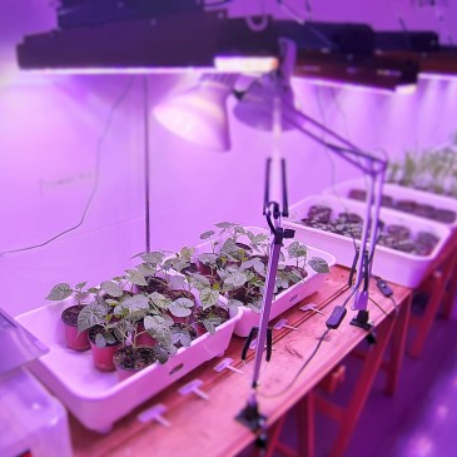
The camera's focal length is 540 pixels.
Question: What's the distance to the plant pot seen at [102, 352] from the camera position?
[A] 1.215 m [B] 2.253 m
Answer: [A]

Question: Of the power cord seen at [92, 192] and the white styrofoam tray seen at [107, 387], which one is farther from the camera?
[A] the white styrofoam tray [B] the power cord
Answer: [B]

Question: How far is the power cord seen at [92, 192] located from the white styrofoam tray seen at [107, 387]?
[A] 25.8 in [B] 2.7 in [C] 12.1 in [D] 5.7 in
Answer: [A]

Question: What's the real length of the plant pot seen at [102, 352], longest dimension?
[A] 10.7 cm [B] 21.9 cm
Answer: [A]

